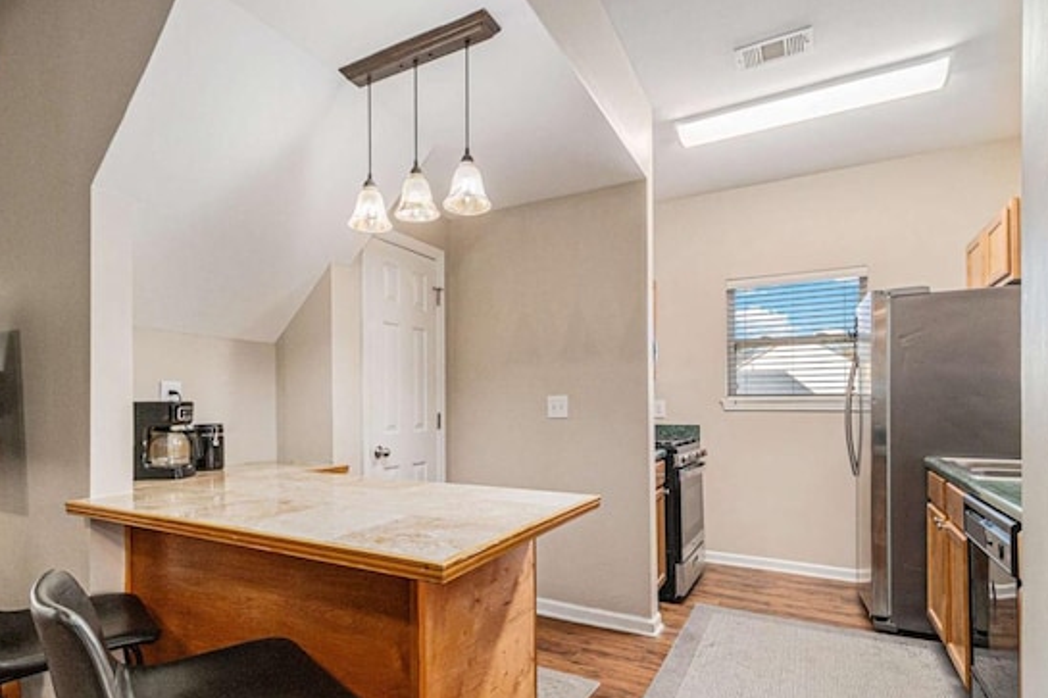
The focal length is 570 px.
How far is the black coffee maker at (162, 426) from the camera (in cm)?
218.2
